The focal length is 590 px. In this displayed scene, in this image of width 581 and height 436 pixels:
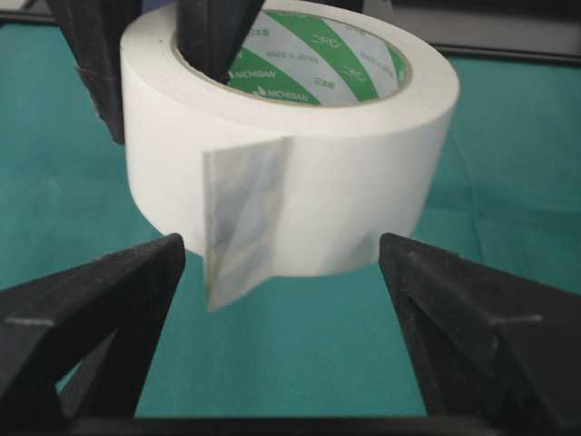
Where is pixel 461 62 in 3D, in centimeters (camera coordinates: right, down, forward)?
(19.4, -18.3, 65.7)

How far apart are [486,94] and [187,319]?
0.405 m

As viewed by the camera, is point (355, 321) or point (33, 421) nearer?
point (33, 421)

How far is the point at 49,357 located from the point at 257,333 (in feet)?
1.023

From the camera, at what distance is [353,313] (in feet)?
1.326

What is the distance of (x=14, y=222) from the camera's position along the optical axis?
45.5 cm

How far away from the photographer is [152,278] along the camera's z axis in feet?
0.423

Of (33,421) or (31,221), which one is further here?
(31,221)

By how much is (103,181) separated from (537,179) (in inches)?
14.74

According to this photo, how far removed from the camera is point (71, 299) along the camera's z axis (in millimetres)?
98

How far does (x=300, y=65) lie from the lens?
22.2cm

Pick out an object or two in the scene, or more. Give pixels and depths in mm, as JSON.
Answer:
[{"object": "duct tape", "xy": [300, 154], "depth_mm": 142}]

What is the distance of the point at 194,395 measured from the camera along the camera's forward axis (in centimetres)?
35.8

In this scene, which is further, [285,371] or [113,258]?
[285,371]

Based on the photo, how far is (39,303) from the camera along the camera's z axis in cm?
9.5

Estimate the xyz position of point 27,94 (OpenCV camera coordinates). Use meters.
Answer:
(-0.255, -0.129, 0.580)

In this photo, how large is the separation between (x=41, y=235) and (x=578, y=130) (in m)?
0.502

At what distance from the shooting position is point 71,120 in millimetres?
552
